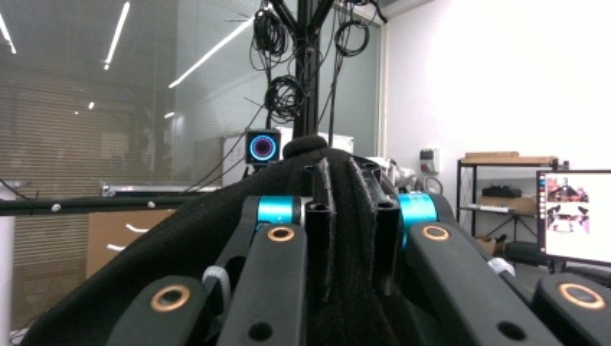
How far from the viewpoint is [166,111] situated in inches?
105.00

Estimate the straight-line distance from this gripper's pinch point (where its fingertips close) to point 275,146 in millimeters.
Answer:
1062

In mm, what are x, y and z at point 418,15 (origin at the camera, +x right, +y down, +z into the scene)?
(1315, -1826, 3612)

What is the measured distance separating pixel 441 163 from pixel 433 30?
1.485 m

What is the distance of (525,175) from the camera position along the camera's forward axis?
2.760 metres

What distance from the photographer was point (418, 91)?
139.97 inches

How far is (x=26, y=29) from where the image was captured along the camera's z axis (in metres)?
2.178

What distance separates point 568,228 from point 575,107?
1.731 meters

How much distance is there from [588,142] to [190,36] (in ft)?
10.982

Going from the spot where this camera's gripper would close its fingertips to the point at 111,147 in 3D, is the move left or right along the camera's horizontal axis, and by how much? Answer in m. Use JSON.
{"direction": "left", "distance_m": 1.529}

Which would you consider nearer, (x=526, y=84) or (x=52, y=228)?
(x=52, y=228)

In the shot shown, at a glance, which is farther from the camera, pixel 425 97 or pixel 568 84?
pixel 425 97

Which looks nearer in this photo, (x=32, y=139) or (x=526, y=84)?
(x=32, y=139)

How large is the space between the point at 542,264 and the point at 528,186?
71.0 cm

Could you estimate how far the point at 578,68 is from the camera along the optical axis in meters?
2.437

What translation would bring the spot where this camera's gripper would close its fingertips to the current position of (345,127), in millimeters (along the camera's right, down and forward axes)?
(444, -516, 3445)

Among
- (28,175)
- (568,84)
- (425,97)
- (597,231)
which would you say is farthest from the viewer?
(425,97)

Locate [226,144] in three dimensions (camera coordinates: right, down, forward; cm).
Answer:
(-70.9, -25.0, 284.1)

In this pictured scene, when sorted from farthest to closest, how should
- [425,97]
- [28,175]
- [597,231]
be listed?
[425,97] → [28,175] → [597,231]

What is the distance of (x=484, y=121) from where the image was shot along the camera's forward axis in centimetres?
297.3

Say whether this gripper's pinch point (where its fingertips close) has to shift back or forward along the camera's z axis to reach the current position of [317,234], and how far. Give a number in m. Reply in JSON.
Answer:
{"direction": "back", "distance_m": 0.028}

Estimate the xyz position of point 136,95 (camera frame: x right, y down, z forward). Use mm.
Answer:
(-1381, -627, 2547)

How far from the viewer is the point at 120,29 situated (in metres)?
2.486

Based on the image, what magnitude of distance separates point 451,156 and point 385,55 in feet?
5.186

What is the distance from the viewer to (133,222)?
5.037 feet

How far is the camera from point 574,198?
1258 mm

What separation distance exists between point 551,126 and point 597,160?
406 millimetres
